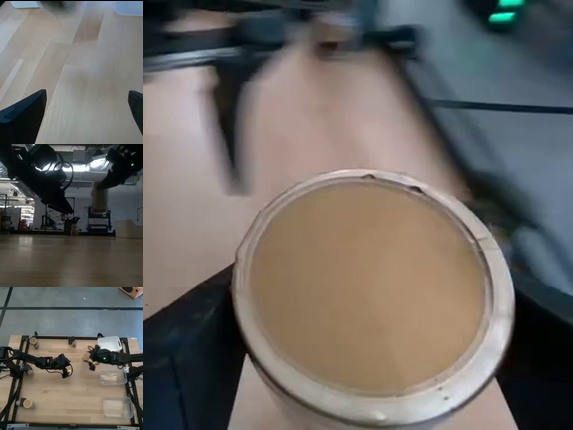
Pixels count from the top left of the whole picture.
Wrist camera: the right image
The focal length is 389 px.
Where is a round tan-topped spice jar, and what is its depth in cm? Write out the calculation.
Pixel: (367, 287)
Endpoints: (232, 299), (514, 299)
Apparent size = 514 - 232 = 282 px
Physical size ≈ 5.7 cm
Distance = focal length · physical size / apparent size = 389 · 5.7 / 282 = 7.9 cm
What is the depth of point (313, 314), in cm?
7.8
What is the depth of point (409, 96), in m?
0.517
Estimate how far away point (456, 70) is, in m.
2.586
